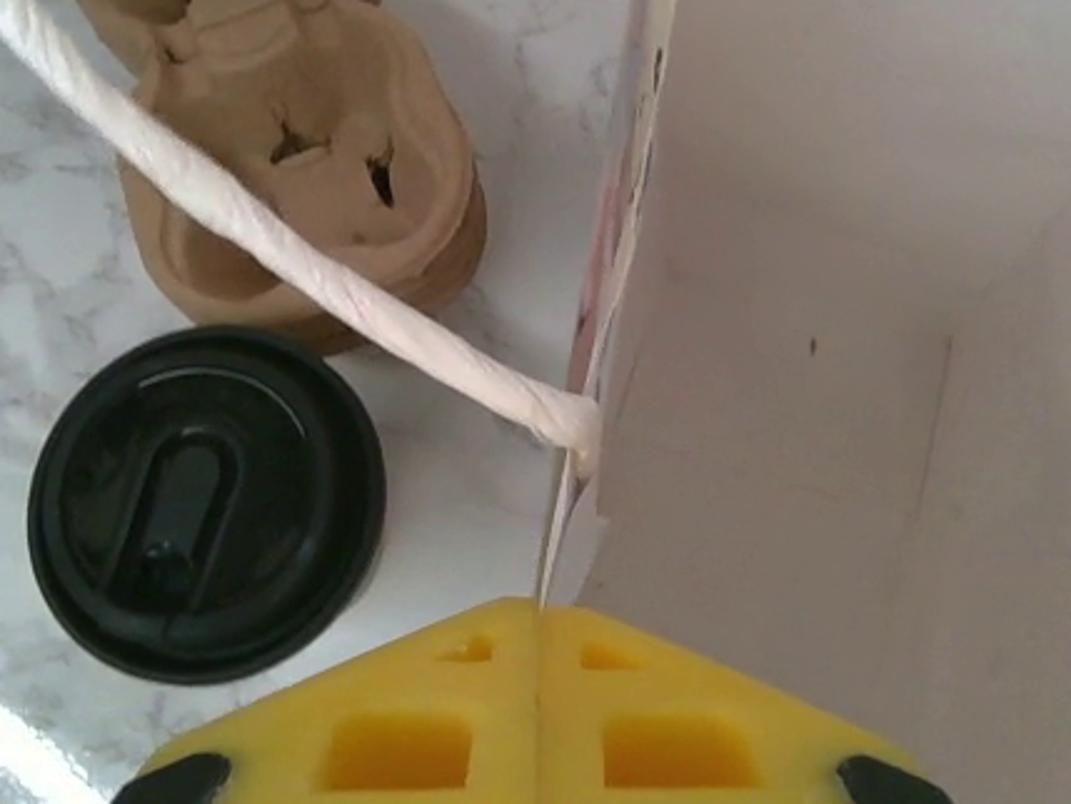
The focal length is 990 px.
### Is the lid closest to the left or right edge of the photo?
left

### To find the lid in a copy of this photo flipped top-to-bottom, should you look on the left or right?
left

